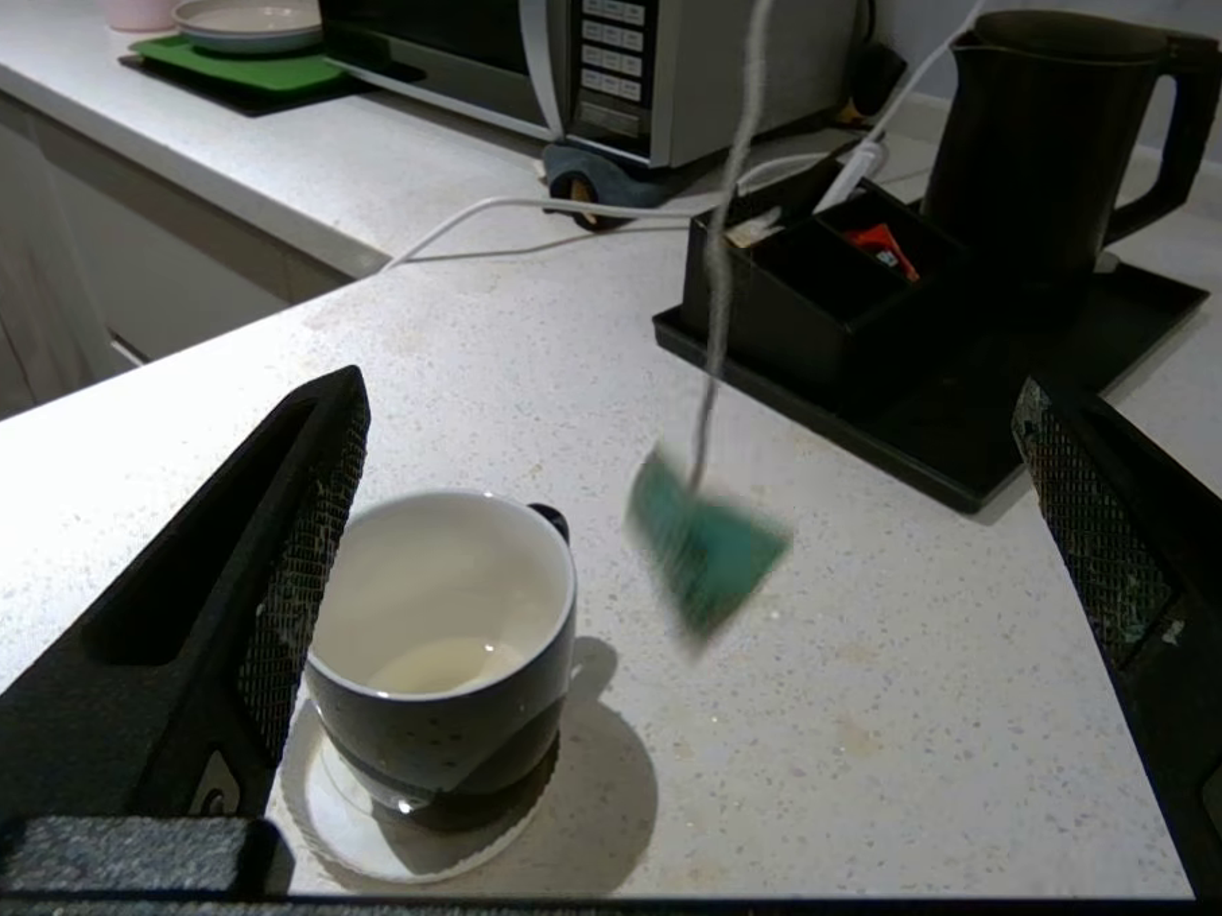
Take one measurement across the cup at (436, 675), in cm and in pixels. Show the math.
Actual span: about 11.1 cm
Endpoints: (406, 817), (476, 493)
Apparent span = sqrt((476 - 406)^2 + (817 - 493)^2) = 331 px
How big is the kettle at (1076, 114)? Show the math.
Actual span: about 17.8 cm
Endpoints: (1043, 292), (1095, 16)
Apparent span = sqrt((1095 - 1043)^2 + (292 - 16)^2) = 281 px
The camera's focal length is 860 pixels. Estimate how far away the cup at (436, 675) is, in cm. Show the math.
Depth = focal length * actual span / apparent span = 860 * 11.1 / 331 = 28.8 cm
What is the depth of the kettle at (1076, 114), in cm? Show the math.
Depth = focal length * actual span / apparent span = 860 * 17.8 / 281 = 54.5 cm
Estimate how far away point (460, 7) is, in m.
0.80
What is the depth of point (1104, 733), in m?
0.35
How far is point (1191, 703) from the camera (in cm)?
8.7
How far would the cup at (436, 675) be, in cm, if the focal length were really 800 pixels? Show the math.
Depth = focal length * actual span / apparent span = 800 * 11.1 / 331 = 26.8 cm
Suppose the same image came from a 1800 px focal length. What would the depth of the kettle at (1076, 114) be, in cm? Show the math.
Depth = focal length * actual span / apparent span = 1800 * 17.8 / 281 = 114.0 cm
